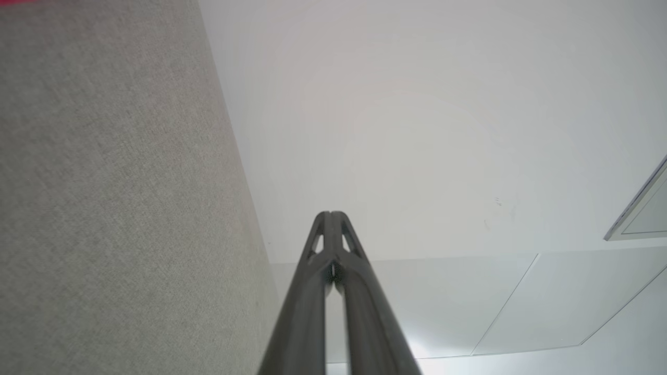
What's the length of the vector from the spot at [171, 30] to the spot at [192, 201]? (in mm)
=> approx 166 mm
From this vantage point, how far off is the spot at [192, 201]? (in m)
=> Roughly 0.26 m from the viewpoint.
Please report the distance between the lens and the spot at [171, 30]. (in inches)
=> I'd estimate 9 in.
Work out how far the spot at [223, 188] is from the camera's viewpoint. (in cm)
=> Depth: 33 cm.
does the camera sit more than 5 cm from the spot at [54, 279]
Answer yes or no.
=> Yes.
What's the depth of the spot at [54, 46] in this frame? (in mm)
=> About 131 mm from the camera.
